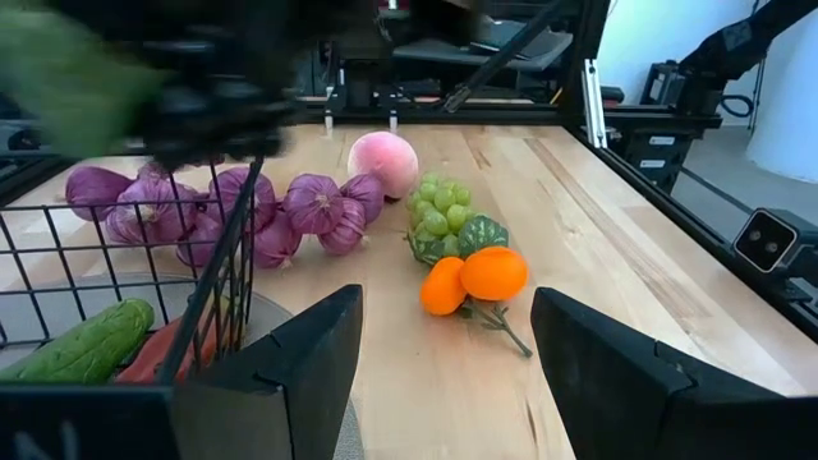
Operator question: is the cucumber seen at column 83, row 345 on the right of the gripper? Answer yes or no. no
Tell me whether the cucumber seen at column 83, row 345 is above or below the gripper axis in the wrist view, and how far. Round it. 7 cm down in the wrist view.
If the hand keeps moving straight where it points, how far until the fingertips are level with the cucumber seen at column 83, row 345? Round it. Something like 8 cm.
